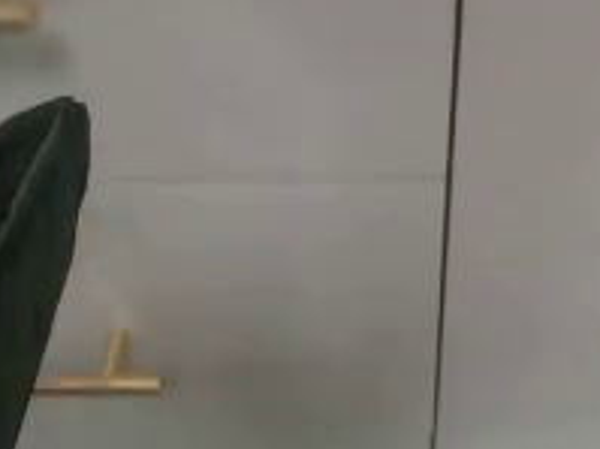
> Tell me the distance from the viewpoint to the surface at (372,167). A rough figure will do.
approximately 16in
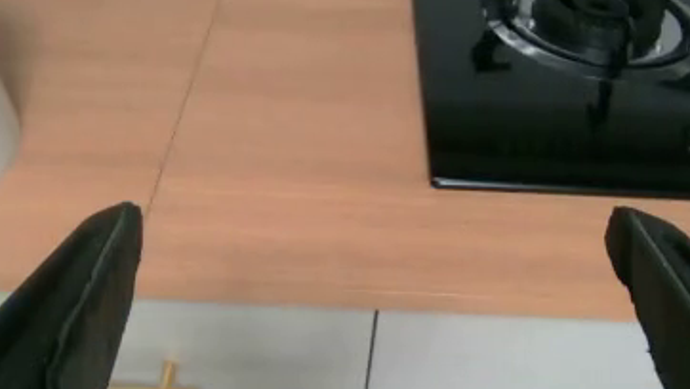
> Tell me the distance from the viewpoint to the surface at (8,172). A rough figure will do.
approximately 16in
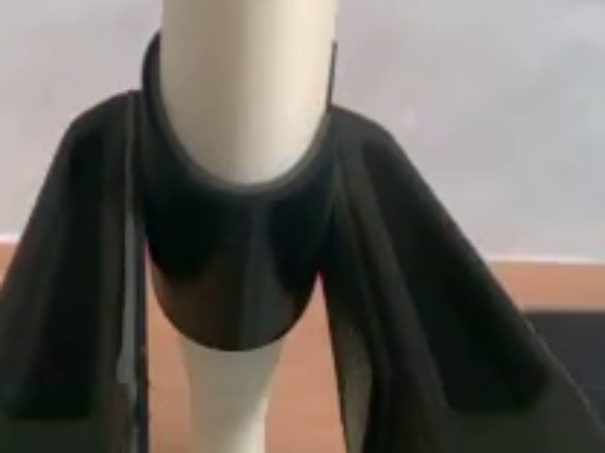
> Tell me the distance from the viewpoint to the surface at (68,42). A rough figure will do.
approximately 25in
